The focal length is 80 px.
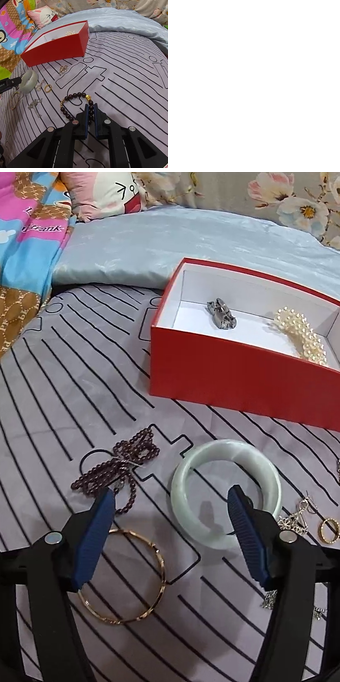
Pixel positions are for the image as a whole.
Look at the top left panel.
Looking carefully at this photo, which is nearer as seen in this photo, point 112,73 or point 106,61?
point 112,73

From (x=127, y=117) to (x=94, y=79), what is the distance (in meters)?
0.092

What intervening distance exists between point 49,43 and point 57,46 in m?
0.024

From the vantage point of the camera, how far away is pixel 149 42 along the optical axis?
0.203 m

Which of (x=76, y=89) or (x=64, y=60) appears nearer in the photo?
(x=76, y=89)

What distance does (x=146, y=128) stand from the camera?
80mm

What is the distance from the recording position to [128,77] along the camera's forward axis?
0.451 feet

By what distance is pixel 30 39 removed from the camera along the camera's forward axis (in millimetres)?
458

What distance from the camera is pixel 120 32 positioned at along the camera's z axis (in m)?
0.261

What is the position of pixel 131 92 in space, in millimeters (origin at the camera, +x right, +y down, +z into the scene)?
(81, 14, 121)

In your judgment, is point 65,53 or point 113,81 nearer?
point 113,81

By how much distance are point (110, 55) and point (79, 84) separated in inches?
4.18

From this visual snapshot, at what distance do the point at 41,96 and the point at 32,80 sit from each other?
5.7 cm

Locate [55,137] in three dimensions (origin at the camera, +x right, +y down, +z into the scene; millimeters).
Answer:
(-28, 50, 61)

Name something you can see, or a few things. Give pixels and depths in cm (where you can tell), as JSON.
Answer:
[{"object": "blue quilt", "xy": [135, 25], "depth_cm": 25.1}, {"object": "striped lilac sheet", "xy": [129, 90], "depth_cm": 12.3}, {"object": "gold ring", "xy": [47, 88]}, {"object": "dark bead bracelet", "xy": [71, 96]}, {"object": "silver chain", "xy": [34, 106]}]

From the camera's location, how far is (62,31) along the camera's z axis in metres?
0.300

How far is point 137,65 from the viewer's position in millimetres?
148

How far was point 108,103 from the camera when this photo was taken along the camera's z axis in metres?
0.122
